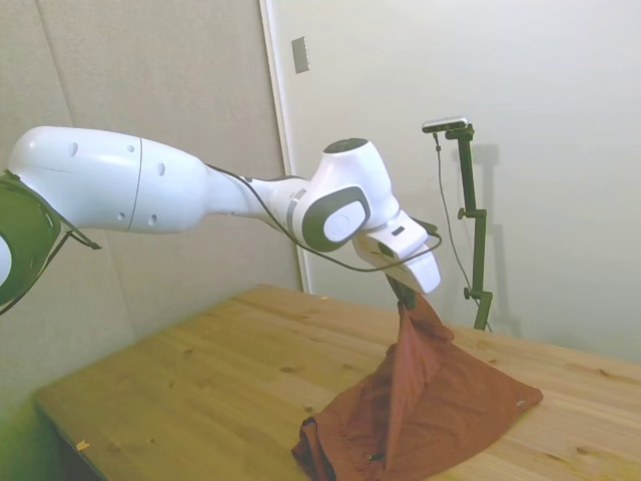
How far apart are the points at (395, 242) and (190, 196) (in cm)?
30.3
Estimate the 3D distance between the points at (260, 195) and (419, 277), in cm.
27.3
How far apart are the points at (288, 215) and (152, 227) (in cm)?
19.7
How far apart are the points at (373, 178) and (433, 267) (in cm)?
16.4
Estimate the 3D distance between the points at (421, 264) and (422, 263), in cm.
0.2
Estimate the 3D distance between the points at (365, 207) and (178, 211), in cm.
25.4
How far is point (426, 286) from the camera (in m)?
0.611
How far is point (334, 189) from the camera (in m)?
0.558
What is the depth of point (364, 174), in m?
0.571
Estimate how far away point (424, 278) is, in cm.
60.5
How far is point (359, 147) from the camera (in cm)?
56.1
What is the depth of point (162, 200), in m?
0.430
